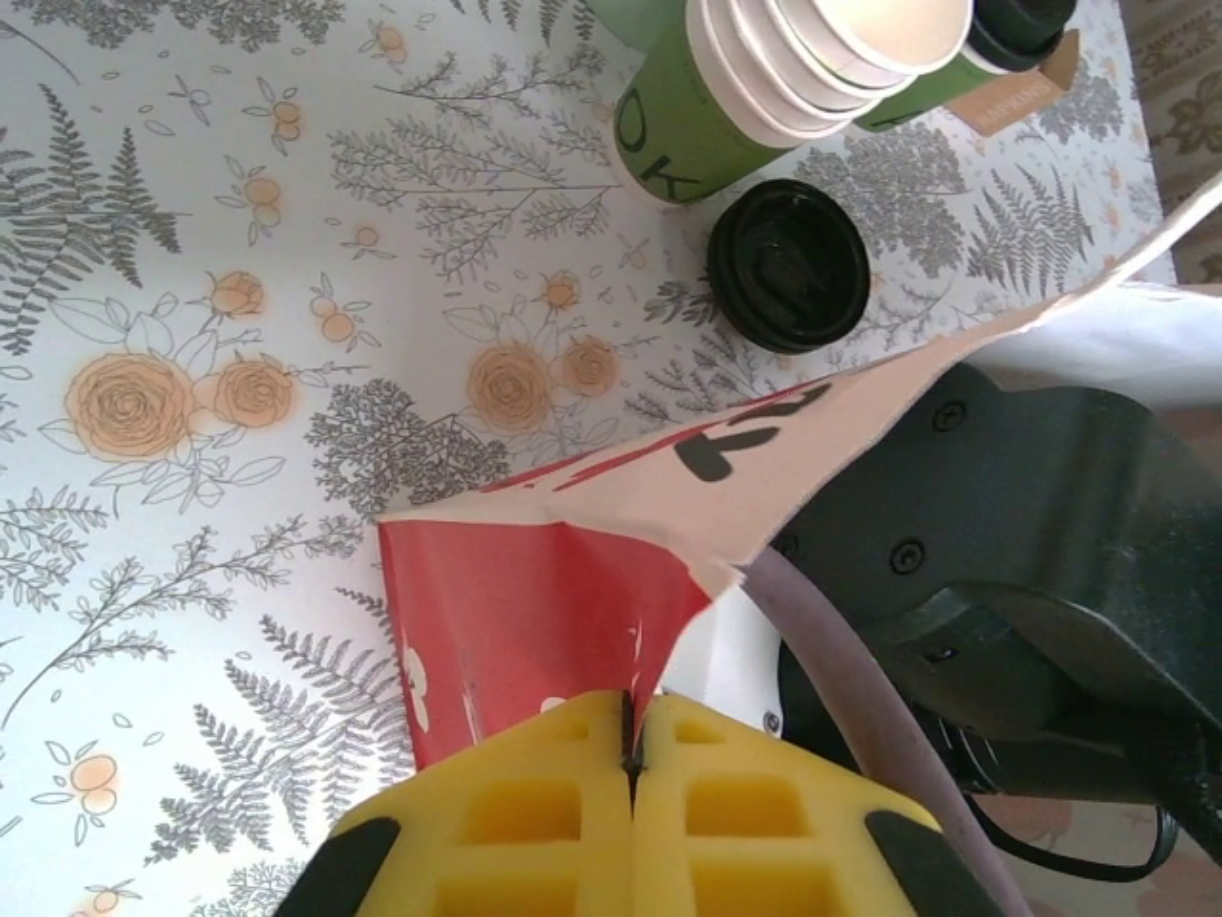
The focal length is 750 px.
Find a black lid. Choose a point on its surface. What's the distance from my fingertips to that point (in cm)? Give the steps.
Where the fingertips would meet: at (631, 732), depth ≈ 9.4 cm
Black lid: at (787, 253), depth ≈ 40.2 cm
Ahead = object depth - fingertip depth = 40.2 - 9.4 = 30.8 cm
Right of the fingertips ≈ 9.0 cm
Down from the fingertips ≈ -14.6 cm
Distance = sqrt(ahead^2 + right^2 + down^2) = sqrt(30.8^2 + 9.0^2 + (-14.6)^2) = 35.3 cm
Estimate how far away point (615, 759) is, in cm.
7.4
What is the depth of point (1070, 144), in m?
0.571
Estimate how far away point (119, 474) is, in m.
0.269
